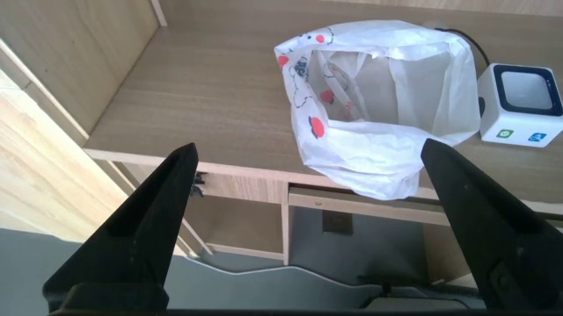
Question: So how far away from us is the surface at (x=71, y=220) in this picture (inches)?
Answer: 32.4 in

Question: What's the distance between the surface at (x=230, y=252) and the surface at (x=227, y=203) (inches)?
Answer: 7.0 in

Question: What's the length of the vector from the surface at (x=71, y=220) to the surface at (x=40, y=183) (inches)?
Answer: 10.5 in

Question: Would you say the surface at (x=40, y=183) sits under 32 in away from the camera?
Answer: Yes

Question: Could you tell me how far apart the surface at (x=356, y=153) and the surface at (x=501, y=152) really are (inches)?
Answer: 10.7 in

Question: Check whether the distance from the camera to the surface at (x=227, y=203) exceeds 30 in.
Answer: Yes

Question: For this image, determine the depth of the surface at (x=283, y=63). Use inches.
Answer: 17.0 in

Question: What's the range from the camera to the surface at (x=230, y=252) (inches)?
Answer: 40.5 in

